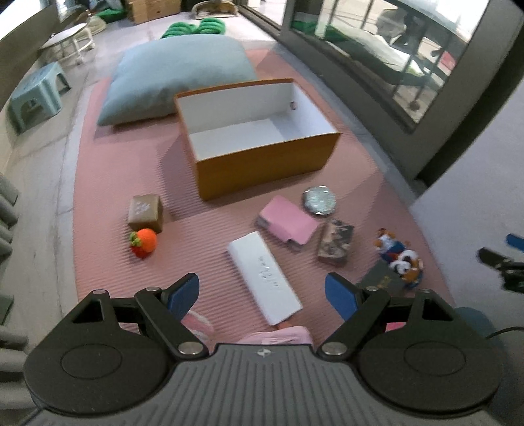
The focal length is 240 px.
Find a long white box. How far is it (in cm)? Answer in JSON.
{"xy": [264, 277], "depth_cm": 39.9}
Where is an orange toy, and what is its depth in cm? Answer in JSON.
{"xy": [143, 242], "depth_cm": 38.8}
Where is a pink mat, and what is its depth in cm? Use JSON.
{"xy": [107, 203], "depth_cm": 43.3}
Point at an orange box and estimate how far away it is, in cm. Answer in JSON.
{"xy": [262, 157], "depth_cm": 42.3}
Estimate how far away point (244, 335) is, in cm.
36.6
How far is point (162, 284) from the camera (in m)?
0.385
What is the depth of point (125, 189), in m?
0.453
